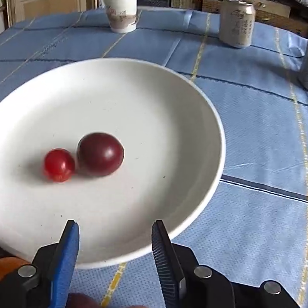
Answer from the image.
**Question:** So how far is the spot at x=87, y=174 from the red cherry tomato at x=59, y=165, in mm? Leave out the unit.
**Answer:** 31

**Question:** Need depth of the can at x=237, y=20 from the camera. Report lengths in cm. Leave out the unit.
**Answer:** 35.3

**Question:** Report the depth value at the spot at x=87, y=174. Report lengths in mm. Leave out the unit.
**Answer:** 213

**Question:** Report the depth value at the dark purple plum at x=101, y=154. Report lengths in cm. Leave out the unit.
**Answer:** 19.1

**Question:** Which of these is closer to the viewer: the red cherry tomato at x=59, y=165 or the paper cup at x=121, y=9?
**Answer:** red cherry tomato

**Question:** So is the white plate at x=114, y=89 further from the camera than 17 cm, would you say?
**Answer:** Yes.

